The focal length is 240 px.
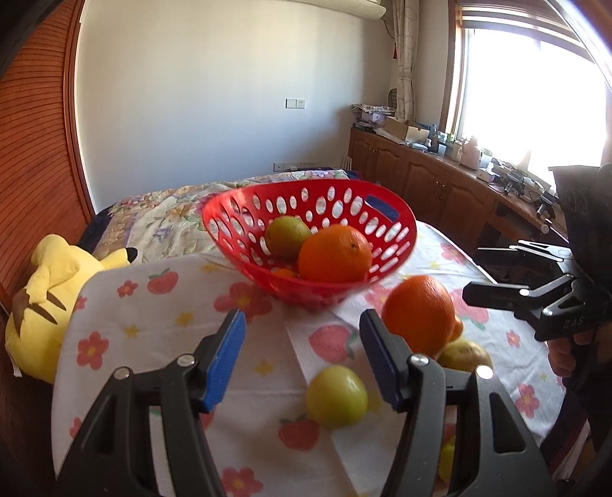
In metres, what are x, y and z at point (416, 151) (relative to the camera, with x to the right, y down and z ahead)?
(0.806, -0.729, 1.426)

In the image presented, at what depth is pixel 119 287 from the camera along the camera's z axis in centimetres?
26.2

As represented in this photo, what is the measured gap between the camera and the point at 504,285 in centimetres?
11.8

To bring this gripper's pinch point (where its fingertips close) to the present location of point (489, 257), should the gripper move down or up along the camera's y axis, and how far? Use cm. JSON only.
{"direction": "up", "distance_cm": 3.1}

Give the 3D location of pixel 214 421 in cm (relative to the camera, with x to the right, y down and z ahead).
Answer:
(-7.7, 14.5, 15.5)

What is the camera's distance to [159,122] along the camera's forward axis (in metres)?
1.411

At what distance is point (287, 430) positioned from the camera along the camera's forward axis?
157 mm

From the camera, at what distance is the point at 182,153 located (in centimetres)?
165.4

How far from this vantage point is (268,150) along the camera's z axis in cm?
193.4

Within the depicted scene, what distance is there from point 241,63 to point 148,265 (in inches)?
73.70

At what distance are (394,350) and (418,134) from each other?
188.7 centimetres

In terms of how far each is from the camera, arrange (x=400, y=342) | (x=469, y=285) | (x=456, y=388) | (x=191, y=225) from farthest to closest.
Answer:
1. (x=191, y=225)
2. (x=469, y=285)
3. (x=400, y=342)
4. (x=456, y=388)

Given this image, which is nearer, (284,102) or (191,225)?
(191,225)

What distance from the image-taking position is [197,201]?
1060 mm

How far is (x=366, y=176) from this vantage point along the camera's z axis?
6.734 feet

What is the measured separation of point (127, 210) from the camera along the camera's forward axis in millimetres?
907

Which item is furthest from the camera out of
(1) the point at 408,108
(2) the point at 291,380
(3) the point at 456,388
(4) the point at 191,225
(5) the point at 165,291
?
(1) the point at 408,108

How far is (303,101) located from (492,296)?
212.9 centimetres

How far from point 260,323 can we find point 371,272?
0.468 feet

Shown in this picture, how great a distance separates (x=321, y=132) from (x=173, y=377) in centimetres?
226.8

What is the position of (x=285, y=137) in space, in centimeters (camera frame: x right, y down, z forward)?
(-15.6, -104.2, 191.4)

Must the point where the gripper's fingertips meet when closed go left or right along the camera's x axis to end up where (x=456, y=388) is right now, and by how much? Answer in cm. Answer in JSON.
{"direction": "right", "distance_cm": 5.5}

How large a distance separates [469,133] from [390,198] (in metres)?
1.904

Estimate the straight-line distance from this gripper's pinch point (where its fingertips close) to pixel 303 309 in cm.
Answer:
14.2

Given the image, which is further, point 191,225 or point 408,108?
point 408,108

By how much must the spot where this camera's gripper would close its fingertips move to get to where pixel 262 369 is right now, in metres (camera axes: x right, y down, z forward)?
(-0.039, 0.076, 0.074)

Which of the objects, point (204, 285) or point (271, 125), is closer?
point (204, 285)
